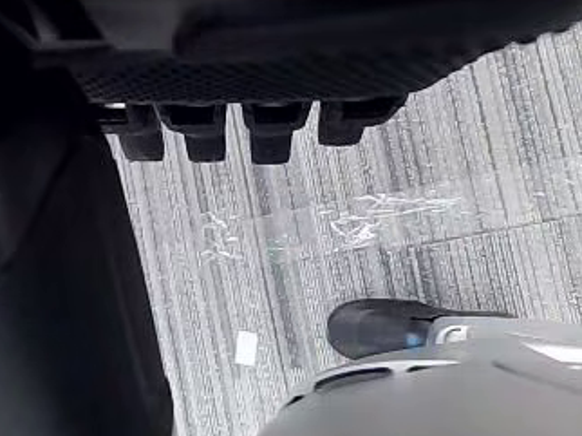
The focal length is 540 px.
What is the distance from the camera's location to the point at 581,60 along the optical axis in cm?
59.6

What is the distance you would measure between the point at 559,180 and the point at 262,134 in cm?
53.9

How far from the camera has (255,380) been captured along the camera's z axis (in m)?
0.611

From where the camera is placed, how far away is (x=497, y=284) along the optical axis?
0.589 m

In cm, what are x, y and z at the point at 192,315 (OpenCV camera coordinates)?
(-11.5, 11.4, 62.3)

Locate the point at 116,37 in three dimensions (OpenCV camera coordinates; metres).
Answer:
(-0.018, -0.019, 0.055)

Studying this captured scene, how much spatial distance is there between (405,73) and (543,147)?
572 millimetres

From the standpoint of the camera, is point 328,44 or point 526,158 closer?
point 328,44

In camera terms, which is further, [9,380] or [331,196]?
[331,196]

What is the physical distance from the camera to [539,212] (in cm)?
58.9

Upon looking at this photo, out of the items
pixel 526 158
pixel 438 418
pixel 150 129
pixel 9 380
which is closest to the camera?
pixel 9 380

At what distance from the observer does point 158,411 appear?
6.8cm

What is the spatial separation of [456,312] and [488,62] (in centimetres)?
26.2

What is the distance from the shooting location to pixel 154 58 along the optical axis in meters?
0.060

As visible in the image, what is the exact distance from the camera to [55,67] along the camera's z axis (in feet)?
0.184

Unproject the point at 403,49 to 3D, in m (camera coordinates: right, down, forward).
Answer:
(0.013, -0.019, 0.065)

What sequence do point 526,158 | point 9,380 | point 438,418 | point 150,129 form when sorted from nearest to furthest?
point 9,380 < point 438,418 < point 150,129 < point 526,158

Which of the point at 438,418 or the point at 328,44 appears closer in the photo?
the point at 328,44

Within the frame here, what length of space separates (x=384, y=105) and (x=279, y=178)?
20.15 inches

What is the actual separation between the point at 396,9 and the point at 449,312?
0.554 metres

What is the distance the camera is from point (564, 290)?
582 mm

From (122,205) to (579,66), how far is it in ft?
2.073

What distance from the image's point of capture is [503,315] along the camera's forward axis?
58.1cm
